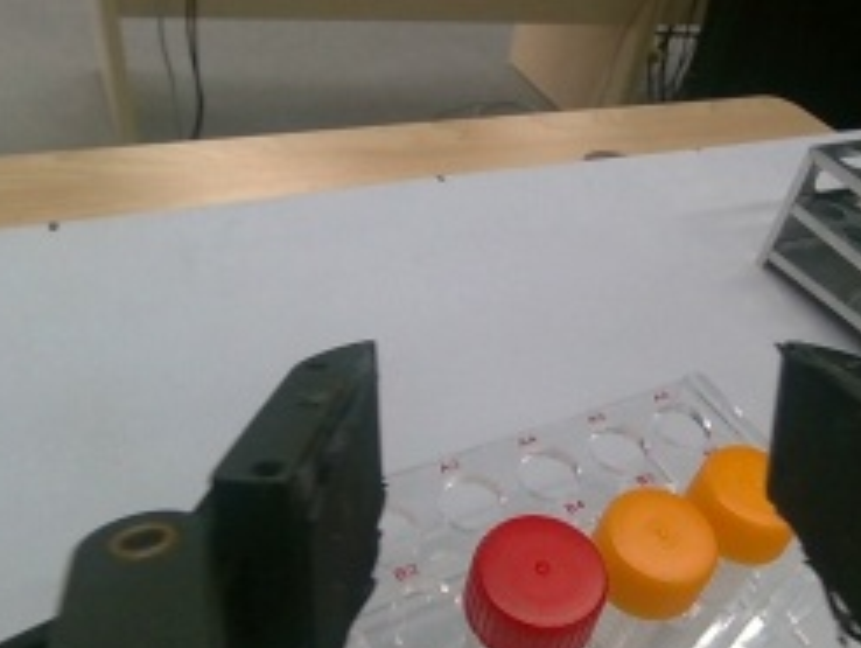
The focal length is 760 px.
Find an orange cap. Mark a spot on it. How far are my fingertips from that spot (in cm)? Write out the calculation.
Where the fingertips would meet: at (567, 402), depth ≈ 11.2 cm
Orange cap: at (652, 537), depth ≈ 12.9 cm
Ahead = object depth - fingertip depth = 12.9 - 11.2 = 1.7 cm
Right of the fingertips ≈ 1.6 cm
Down from the fingertips ≈ 2.3 cm
Total distance = sqrt(ahead^2 + right^2 + down^2) = sqrt(1.7^2 + 1.6^2 + 2.3^2) = 3.3 cm
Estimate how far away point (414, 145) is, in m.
0.502
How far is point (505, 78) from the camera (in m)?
2.264
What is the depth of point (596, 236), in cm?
42.4
